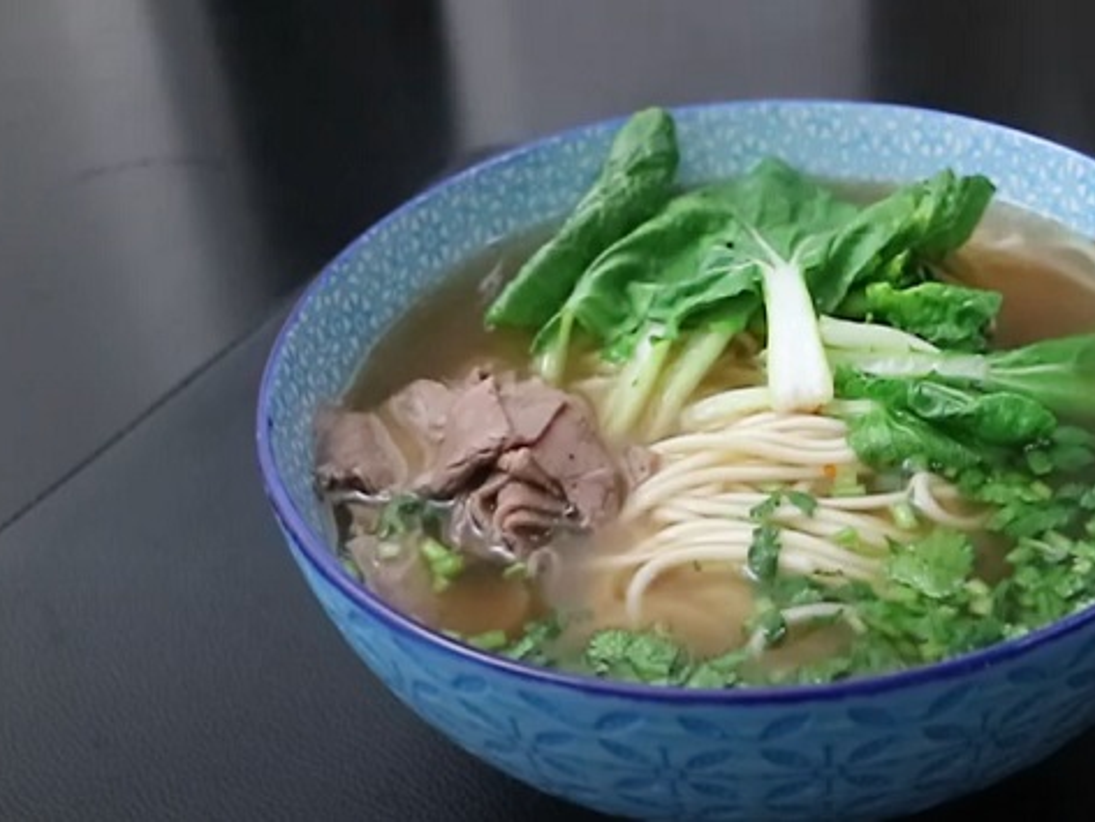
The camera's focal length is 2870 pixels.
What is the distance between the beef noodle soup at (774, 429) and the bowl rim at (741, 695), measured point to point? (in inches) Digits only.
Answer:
4.6
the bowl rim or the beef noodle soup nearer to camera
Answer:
bowl rim
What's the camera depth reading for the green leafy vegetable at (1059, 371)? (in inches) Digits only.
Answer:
22.5
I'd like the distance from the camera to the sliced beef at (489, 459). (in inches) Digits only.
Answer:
22.0
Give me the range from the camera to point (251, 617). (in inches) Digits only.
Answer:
23.5
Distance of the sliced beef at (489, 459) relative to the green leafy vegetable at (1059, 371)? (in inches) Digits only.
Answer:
4.5
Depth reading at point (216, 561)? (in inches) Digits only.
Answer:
24.1
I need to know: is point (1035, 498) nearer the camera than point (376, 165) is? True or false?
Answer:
True.
